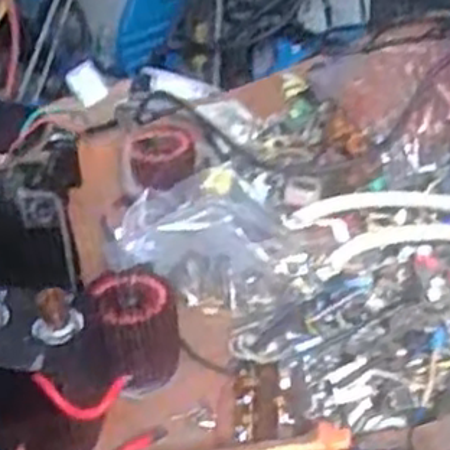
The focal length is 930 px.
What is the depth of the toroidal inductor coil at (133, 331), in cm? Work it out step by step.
Endpoints: (120, 270), (162, 386)
Actual size ≈ 7.7 cm
Size in pixels = √((162 - 120)² + (386 - 270)²) = 123 px
Depth = focal length · actual size / size in pixels = 930 · 7.7 / 123 = 58.2 cm
